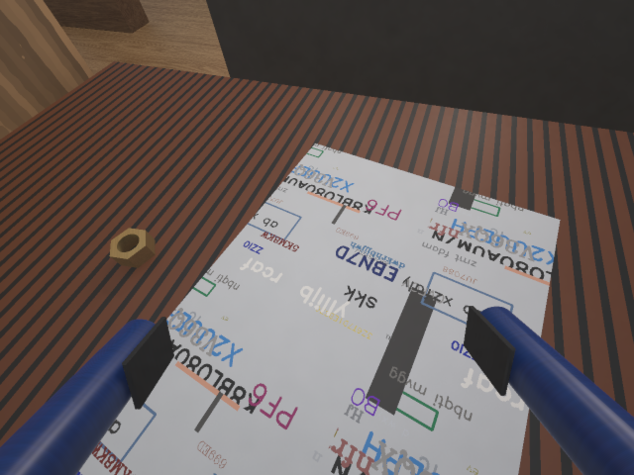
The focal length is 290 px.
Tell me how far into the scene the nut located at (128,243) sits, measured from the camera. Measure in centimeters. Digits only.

22.7

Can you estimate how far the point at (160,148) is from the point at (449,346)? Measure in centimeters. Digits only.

31.1

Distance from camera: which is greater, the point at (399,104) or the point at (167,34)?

point at (167,34)

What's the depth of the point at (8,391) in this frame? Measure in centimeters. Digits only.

17.8

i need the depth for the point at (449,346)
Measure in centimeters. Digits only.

17.4

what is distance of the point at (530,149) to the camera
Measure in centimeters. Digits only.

26.2

